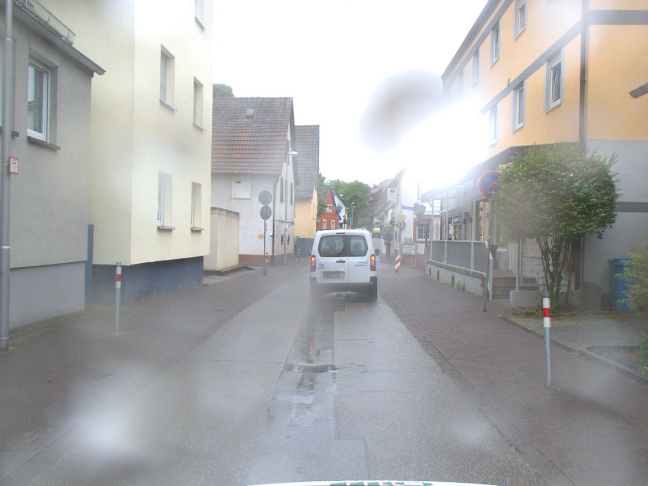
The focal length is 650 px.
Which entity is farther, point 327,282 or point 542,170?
point 327,282

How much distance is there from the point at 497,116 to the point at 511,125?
1853mm

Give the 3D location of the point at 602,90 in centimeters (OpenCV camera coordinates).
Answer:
(598, -311, 1382)

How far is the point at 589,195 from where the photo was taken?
38.8 feet

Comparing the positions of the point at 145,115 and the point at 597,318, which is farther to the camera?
the point at 145,115

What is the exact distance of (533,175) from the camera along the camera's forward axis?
12550 mm

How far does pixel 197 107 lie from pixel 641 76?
11.9 meters

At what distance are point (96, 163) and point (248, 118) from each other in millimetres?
27808

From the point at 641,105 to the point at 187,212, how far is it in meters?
11.3

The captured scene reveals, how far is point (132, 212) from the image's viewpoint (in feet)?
44.2

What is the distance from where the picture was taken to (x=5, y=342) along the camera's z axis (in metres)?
8.35

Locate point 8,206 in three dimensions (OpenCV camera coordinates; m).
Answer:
(-3.94, -0.43, 8.31)

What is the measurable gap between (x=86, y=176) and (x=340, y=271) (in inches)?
254

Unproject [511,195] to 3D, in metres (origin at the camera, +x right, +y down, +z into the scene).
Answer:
(3.76, -0.90, 13.02)

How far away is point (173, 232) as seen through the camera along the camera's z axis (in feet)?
53.8

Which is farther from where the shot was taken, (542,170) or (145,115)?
(145,115)

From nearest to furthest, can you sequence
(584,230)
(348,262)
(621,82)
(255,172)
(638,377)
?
1. (638,377)
2. (584,230)
3. (621,82)
4. (348,262)
5. (255,172)

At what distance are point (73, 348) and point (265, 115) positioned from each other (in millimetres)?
33137

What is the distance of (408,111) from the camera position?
34.2 m

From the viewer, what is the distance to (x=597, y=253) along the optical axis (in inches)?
545

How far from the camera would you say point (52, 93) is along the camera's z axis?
10999 mm

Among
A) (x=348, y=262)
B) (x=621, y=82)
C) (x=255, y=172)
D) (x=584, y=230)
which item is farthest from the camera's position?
(x=255, y=172)

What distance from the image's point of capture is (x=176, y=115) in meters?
16.5
